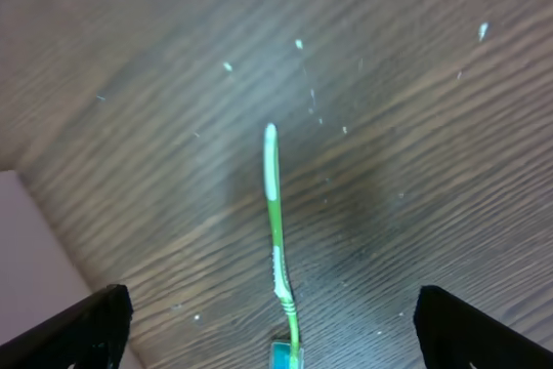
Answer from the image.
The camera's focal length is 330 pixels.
- Looking at this frame, how far are the fingertips from the toothbrush at (271, 157)? Reply in plain English.
- Measured from the fingertips, the toothbrush at (271, 157) is 5 in away.
